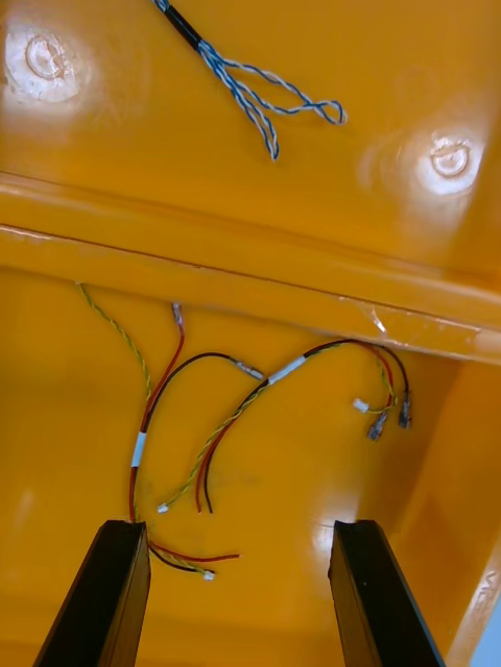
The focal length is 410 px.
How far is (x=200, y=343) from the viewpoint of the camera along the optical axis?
233 mm

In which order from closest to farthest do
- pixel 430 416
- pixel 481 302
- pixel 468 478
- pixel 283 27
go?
pixel 481 302 < pixel 283 27 < pixel 468 478 < pixel 430 416

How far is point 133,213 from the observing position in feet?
0.511

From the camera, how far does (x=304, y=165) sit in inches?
8.30

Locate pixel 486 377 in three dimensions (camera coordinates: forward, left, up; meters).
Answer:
(0.223, -0.134, -0.024)

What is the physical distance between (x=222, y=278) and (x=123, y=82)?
118 mm

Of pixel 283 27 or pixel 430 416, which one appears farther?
pixel 430 416

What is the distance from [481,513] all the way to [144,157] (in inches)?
9.78

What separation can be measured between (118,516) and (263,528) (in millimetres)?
93

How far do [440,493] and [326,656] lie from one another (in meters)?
0.159

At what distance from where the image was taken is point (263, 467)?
25.4 cm

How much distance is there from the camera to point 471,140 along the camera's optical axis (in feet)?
0.695

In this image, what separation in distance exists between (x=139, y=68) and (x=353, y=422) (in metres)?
0.223

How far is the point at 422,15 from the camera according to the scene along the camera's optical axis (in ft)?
0.643

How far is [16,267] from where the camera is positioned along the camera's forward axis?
0.511 ft

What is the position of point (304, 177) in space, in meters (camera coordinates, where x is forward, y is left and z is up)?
(0.212, -0.032, 0.080)

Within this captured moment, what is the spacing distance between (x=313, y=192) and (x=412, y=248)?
6.3 cm

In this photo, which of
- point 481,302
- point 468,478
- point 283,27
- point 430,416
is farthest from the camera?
point 430,416

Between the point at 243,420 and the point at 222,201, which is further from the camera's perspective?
the point at 243,420

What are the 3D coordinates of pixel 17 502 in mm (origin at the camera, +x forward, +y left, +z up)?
(253, 139, -105)

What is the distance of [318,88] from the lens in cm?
20.2

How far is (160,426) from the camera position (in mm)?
244

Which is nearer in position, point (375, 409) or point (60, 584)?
point (375, 409)
